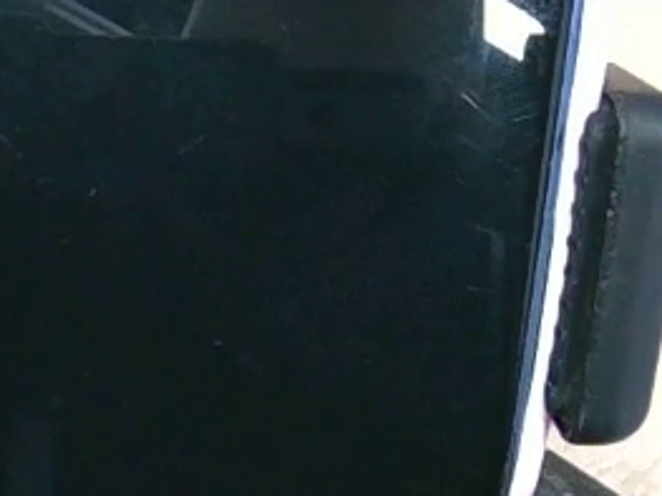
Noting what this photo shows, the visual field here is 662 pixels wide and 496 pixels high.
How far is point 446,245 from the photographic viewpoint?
0.108m

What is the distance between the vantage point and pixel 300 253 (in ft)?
0.355

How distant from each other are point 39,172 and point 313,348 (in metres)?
0.032

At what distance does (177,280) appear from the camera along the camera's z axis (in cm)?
10.8

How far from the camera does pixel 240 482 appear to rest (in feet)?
0.373

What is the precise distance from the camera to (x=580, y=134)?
10.5cm

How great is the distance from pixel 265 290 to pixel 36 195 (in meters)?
0.024

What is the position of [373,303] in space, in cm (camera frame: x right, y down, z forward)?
(0.4, 0.6, 10.9)

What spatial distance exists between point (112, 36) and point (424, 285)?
0.038 metres

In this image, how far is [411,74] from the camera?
4.08 inches

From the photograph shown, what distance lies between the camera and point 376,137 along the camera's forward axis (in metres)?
0.105

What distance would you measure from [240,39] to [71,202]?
23 millimetres

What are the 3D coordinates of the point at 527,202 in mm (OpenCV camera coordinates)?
(18, -4, 106)

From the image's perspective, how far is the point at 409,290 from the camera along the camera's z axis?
0.357 feet

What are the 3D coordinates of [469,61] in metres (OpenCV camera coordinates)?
(0.012, -0.017, 0.103)

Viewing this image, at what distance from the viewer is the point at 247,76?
0.341 feet
